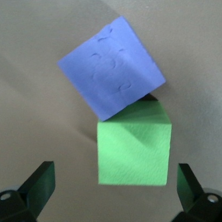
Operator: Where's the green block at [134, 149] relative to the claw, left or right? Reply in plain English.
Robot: That's right.
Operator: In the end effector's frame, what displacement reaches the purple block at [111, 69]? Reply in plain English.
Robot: 0.3 centimetres left, 8.2 centimetres up and 0.0 centimetres forward in the hand's frame.
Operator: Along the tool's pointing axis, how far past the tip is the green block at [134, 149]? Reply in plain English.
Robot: 1.4 centimetres forward.
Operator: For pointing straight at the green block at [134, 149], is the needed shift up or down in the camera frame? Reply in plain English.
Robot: Needs to go up.
